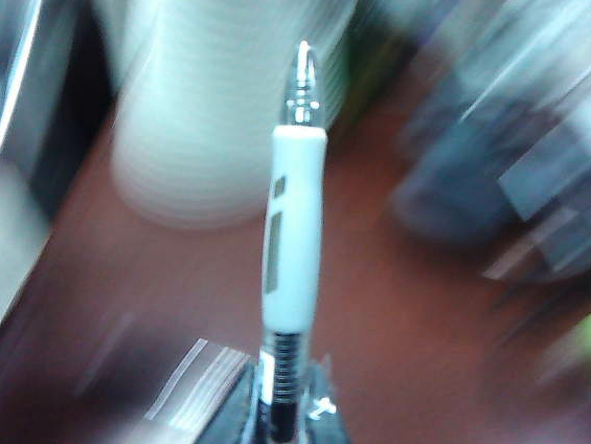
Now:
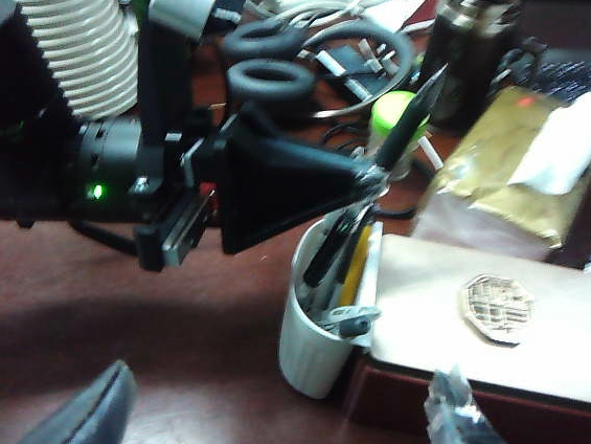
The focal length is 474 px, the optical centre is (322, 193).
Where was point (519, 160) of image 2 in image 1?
out of view
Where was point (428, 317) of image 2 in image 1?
out of view
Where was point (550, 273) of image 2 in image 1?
out of view
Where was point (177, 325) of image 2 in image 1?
out of view
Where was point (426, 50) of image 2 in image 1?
out of view
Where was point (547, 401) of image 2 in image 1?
out of view
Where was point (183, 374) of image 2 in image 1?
out of view
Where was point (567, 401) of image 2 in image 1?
out of view
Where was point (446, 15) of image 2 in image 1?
out of view
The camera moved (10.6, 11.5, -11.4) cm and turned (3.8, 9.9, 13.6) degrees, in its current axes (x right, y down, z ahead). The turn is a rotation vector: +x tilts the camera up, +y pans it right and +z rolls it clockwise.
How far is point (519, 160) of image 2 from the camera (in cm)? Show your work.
Match in image 1: out of view, so can't triangulate
Estimated depth ≈ 38.0 cm
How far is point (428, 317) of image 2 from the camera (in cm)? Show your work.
Match in image 1: out of view, so can't triangulate
Estimated depth ≈ 28.4 cm
